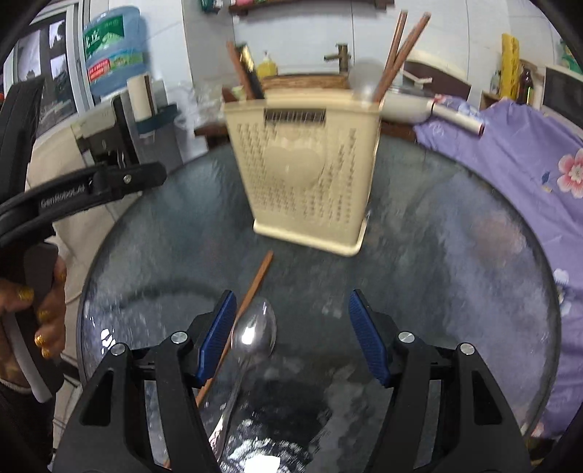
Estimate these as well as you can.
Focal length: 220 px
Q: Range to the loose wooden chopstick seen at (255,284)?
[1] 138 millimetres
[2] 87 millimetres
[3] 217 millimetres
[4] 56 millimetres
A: [3] 217 millimetres
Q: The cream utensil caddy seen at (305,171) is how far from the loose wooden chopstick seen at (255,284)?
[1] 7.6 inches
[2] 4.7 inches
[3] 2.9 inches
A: [2] 4.7 inches
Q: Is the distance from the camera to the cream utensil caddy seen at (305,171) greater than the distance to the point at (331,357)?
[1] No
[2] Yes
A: [2] Yes
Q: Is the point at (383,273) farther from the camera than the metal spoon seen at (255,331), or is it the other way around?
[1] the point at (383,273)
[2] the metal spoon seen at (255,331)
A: [1] the point at (383,273)
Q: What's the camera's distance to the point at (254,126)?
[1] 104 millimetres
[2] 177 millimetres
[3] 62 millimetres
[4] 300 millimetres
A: [2] 177 millimetres
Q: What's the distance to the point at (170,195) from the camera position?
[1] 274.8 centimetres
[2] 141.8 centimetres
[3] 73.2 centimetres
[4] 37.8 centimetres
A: [4] 37.8 centimetres
